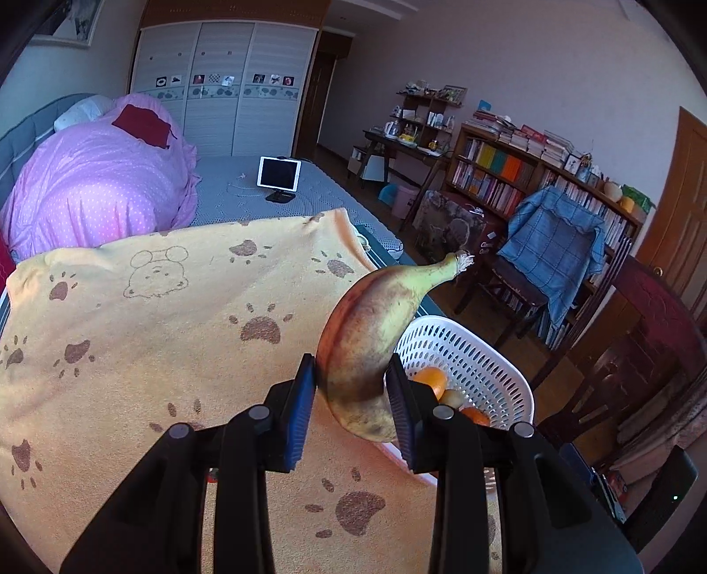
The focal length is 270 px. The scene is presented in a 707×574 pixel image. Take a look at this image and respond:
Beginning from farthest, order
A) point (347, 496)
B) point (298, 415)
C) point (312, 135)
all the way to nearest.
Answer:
point (312, 135) > point (347, 496) > point (298, 415)

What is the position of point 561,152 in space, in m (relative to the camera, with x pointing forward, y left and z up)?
(1.179, -1.347, 0.887)

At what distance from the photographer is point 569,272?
117.3 centimetres

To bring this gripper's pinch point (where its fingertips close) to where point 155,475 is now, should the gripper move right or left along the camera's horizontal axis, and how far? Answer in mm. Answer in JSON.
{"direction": "left", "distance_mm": 51}

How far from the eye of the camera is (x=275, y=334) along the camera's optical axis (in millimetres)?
293

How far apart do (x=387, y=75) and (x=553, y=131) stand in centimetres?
253.7

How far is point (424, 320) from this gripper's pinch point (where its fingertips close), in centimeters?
16.4

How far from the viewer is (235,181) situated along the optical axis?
5.144 feet

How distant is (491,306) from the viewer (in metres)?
1.755

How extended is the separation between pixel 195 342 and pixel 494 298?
5.008 feet

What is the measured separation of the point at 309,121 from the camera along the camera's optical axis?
4622 millimetres

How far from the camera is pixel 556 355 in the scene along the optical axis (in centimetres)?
52.5

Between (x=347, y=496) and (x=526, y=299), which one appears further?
(x=526, y=299)

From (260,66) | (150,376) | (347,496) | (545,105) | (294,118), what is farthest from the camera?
(294,118)

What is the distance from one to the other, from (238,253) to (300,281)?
11.4 centimetres

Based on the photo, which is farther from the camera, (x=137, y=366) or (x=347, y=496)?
(x=137, y=366)

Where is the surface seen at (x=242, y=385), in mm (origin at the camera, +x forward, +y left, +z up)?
(240, 106, -92)

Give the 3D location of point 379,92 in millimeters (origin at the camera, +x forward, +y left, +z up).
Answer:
(3043, -393, 2765)

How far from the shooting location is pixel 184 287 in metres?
0.310

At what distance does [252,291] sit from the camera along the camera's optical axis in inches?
13.03

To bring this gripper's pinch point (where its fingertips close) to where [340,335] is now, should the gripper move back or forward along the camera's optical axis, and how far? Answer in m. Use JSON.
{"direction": "back", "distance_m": 0.029}

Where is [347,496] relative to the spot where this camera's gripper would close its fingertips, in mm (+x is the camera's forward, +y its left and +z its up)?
(56, 3, -142)

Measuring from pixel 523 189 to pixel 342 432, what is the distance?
199.7cm

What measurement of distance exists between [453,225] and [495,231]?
12.27 inches

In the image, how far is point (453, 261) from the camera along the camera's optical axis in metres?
0.125

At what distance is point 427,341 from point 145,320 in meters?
0.331

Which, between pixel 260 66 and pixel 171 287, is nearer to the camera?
pixel 171 287
